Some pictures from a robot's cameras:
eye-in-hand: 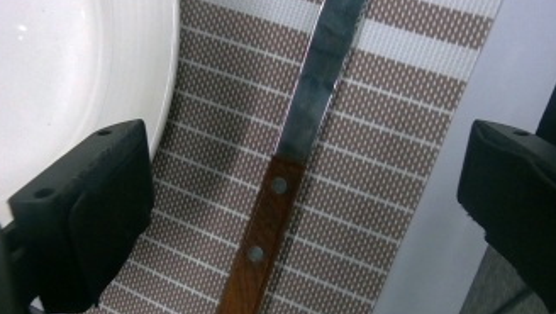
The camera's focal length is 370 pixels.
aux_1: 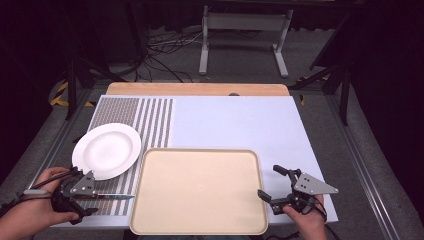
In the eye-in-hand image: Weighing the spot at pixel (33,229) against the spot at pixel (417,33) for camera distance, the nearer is the spot at pixel (33,229).
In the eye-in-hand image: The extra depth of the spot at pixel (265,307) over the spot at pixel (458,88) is 0.020 meters.
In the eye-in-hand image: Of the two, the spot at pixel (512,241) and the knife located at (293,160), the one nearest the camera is the spot at pixel (512,241).
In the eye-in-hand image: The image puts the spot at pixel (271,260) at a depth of 0.147 meters.
